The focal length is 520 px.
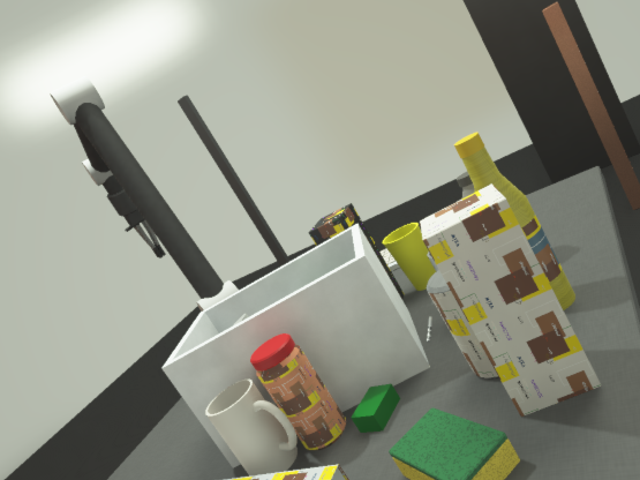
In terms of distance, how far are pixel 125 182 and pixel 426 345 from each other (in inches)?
26.96

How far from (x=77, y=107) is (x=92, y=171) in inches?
12.13

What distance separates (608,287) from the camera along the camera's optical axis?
0.607 m

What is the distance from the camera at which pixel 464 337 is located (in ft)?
1.833

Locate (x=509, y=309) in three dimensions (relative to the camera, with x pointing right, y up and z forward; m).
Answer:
(0.168, -0.062, 0.463)

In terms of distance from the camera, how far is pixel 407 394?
2.081 feet

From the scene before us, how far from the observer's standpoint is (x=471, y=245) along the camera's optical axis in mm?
451

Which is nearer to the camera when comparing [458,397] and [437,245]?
[437,245]

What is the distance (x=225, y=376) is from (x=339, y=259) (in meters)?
0.263

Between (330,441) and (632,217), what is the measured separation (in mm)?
2366

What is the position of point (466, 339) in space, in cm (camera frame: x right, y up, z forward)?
(15.7, -10.7, 55.8)

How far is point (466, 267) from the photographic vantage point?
457 millimetres

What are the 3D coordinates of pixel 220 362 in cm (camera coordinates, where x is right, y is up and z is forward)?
(-12.7, -15.8, 66.8)

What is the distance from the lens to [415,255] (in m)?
0.880

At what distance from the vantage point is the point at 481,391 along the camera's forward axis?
56.0 cm

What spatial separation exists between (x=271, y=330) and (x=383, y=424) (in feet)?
0.577

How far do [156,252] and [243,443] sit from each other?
983 millimetres

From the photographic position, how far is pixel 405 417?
0.594 meters

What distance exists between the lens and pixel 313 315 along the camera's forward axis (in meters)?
0.651
